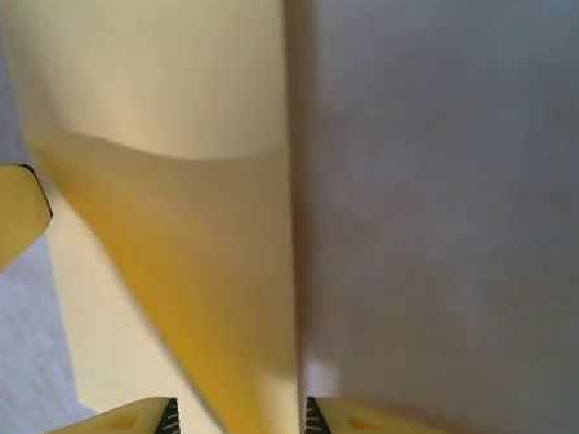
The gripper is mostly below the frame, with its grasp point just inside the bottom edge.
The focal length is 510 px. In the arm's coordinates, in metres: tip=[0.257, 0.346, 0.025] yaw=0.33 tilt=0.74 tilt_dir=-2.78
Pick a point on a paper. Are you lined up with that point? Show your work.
Paper: at (141, 22)
Where the gripper would land, going straight down: (288, 381)
Error right in the picture ≈ -0.037 m
Error up in the picture ≈ 0.065 m
Picture right, in the arm's axes = (cos(yaw), sin(yaw)) = (cos(0.33), sin(0.33)) = (0.946, 0.324)
Picture up, in the arm's axes = (-sin(yaw), cos(yaw)) = (-0.324, 0.946)
Move = error right * picture right + error up * picture up = -0.037 * (0.946, 0.324) + 0.065 * (-0.324, 0.946) = (-0.056, 0.050) m
Goal = tip + move = (0.257, 0.346) + (-0.056, 0.050) = (0.201, 0.396) m
Distance to move = sqrt((-0.056)^2 + 0.050^2) = 0.075 m
Lined up (within 0.02 m)? 0.075 >= 0.02, so no
